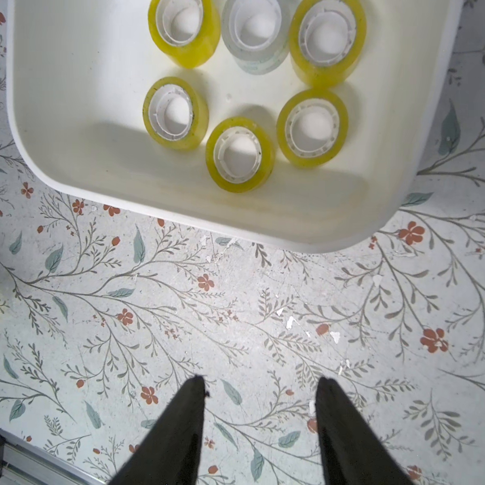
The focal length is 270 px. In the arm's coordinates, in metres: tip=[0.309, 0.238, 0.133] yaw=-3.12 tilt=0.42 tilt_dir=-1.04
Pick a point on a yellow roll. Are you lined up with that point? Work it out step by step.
Yellow roll: pixel (324, 63)
Going straight down, the gripper lands at: (299, 289)
Offset right in the image: about 0.016 m
Offset up in the image: about 0.147 m
Image right, in the arm's axes = (cos(yaw), sin(yaw)) = (cos(-3.12), sin(-3.12)) = (-1.000, -0.022)
Image up, in the arm's axes = (-sin(yaw), cos(yaw)) = (0.022, -1.000)
Move = offset right * image right + offset up * image up = 0.016 * (-1.000, -0.022) + 0.147 * (0.022, -1.000) = (-0.013, -0.147) m
New position = tip + move = (0.309, 0.238) + (-0.013, -0.147) = (0.296, 0.091) m
Distance to move = sqrt((-0.013)^2 + (-0.147)^2) = 0.148 m
Lined up (within 0.02 m)? 0.148 >= 0.02, so no
